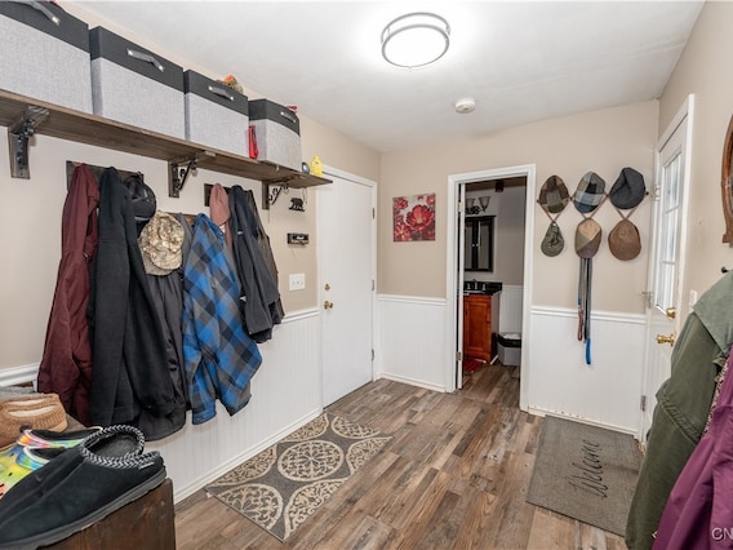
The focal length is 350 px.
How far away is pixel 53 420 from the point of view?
942mm

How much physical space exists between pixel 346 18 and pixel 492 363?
3697 millimetres

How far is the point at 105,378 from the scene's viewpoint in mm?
1311

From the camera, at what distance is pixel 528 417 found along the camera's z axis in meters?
2.83

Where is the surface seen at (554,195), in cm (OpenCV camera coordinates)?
(141, -60, 272)

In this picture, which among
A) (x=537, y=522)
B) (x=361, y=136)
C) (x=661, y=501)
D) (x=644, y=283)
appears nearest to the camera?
(x=661, y=501)

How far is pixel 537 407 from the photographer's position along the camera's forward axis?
2900 millimetres

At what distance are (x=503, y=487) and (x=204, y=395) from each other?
1.70 metres

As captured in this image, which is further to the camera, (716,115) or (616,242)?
(616,242)

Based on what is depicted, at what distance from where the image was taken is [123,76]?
4.28 ft

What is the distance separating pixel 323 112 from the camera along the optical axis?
2.55m

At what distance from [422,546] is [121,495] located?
4.55ft

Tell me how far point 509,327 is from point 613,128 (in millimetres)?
2577

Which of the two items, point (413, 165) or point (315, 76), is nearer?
point (315, 76)

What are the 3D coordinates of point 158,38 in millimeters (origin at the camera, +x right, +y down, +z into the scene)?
(-990, -1122, 1627)

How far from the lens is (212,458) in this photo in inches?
78.4

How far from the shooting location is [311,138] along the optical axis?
2648 millimetres

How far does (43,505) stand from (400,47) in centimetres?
194

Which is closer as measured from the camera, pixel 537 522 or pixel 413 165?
pixel 537 522

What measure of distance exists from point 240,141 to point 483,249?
361cm

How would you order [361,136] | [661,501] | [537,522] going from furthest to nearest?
[361,136] > [537,522] > [661,501]

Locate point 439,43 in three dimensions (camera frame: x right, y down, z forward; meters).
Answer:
(0.33, -1.05, 1.61)

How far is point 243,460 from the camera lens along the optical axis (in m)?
2.18
